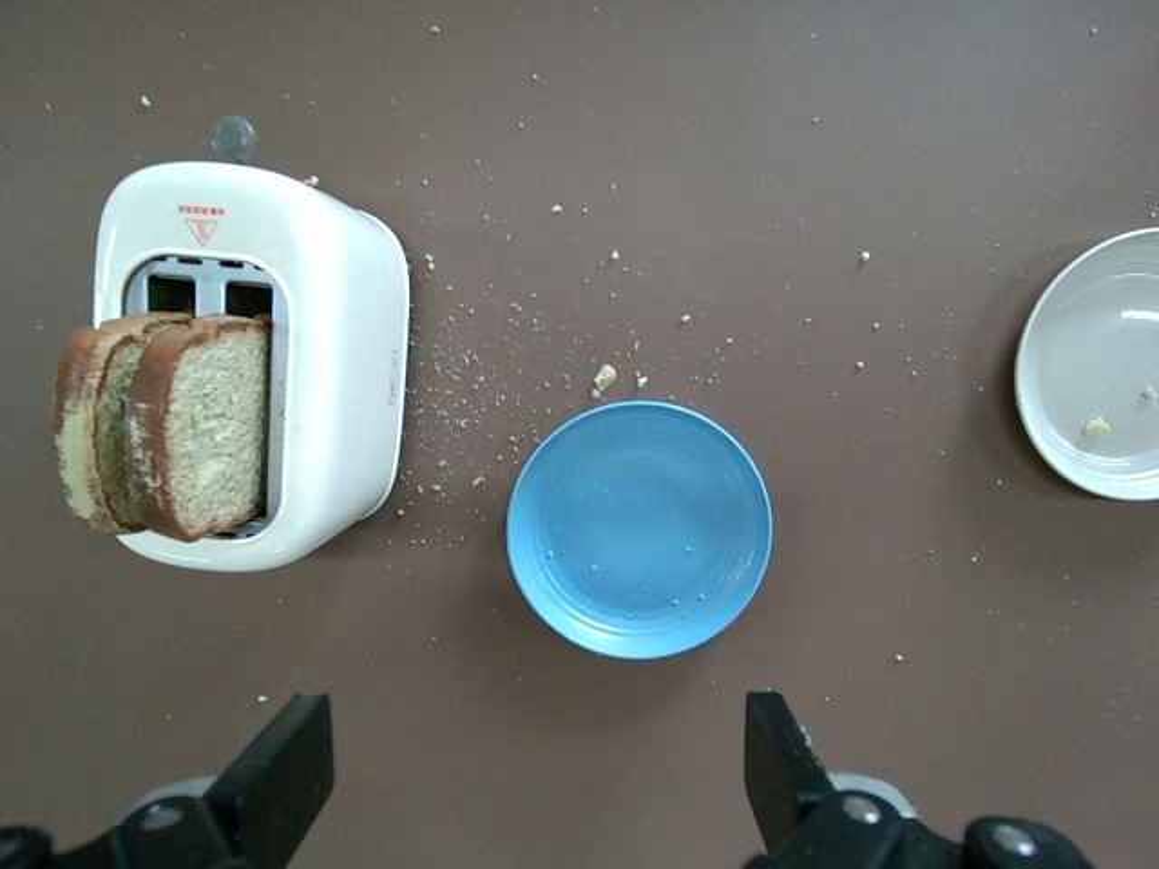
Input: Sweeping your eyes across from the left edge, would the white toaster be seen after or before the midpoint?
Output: before
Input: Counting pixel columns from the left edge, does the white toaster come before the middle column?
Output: yes
